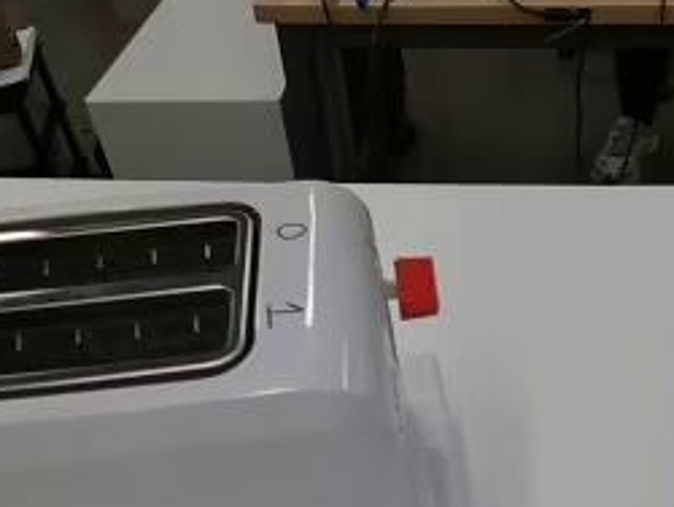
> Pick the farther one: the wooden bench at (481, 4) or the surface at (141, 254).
I'd go with the wooden bench at (481, 4).
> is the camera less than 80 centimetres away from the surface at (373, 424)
Yes
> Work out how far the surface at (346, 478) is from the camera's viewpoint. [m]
Depth: 0.331 metres.
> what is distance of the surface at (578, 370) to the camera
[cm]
I'd say 57.9 centimetres.
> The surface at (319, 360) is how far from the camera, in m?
Roughly 0.324 metres.
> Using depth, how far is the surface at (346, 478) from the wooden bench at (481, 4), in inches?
I get 30.3 inches.
